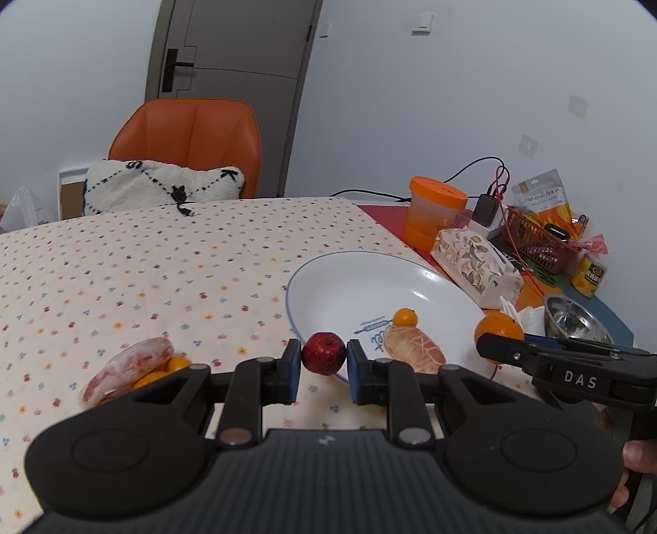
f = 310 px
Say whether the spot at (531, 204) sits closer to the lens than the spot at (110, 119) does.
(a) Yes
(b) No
a

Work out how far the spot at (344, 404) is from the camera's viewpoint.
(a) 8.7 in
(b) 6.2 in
a

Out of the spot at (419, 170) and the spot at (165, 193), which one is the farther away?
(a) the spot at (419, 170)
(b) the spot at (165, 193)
a

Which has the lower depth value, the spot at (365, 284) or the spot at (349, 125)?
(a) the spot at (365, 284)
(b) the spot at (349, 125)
a

